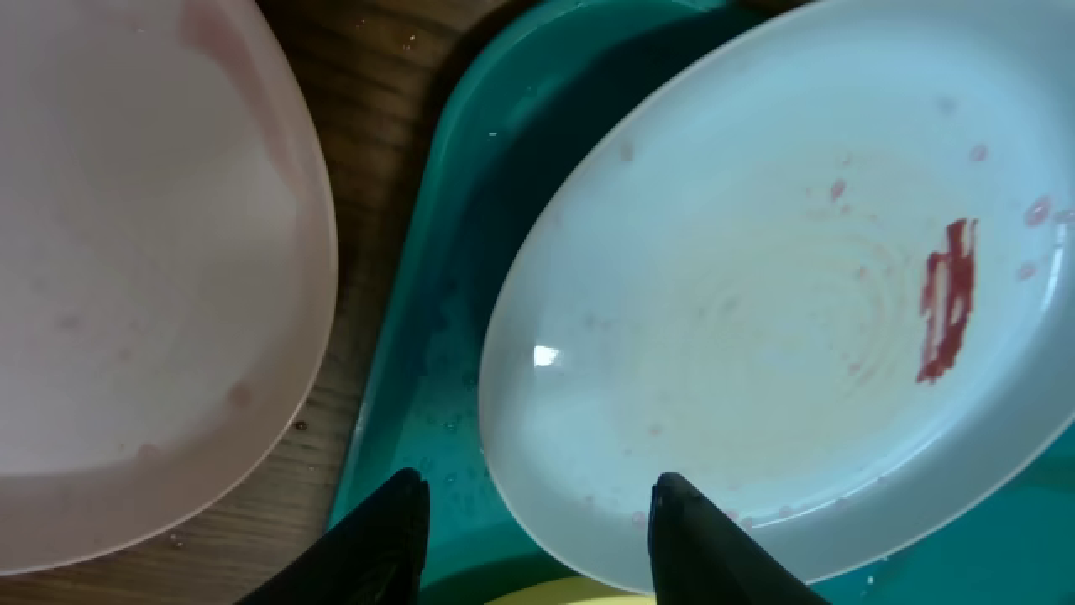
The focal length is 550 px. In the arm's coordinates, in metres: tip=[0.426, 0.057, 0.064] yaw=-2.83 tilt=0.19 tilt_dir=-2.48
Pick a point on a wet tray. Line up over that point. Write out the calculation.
Wet tray: pixel (588, 52)
Going straight down, the gripper lands at: (502, 356)
Gap right in the picture ≈ 0.023 m
Gap up in the picture ≈ 0.074 m
Picture right, in the arm's axes = (cos(yaw), sin(yaw)) = (cos(-2.83), sin(-2.83)) = (-0.952, -0.307)
Picture up, in the arm's axes = (-sin(yaw), cos(yaw)) = (0.307, -0.952)
Move = gap right · picture right + gap up · picture up = 0.023 · (-0.952, -0.307) + 0.074 · (0.307, -0.952) = (0.001, -0.078) m
Goal = tip + move = (0.426, 0.057) + (0.001, -0.078) = (0.427, -0.021) m
Length of the move = √(0.001² + (-0.078)²) = 0.078 m
Lined up before moving (within 0.02 m)? 0.078 ≥ 0.02, so no
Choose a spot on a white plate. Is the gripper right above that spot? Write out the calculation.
White plate: pixel (707, 347)
Going straight down, the gripper lands at: (502, 356)
Gap right in the picture ≈ 0.061 m
Gap up in the picture ≈ -0.005 m
Picture right, in the arm's axes = (cos(yaw), sin(yaw)) = (cos(-2.83), sin(-2.83)) = (-0.952, -0.307)
Picture up, in the arm's axes = (-sin(yaw), cos(yaw)) = (0.307, -0.952)
Move = gap right · picture right + gap up · picture up = 0.061 · (-0.952, -0.307) + (-0.005) · (0.307, -0.952) = (-0.060, -0.014) m
Goal = tip + move = (0.426, 0.057) + (-0.060, -0.014) = (0.366, 0.043) m
Length of the move = √((-0.060)² + (-0.014)²) = 0.062 m
Lined up (within 0.02 m)? 0.062 ≥ 0.02, so no
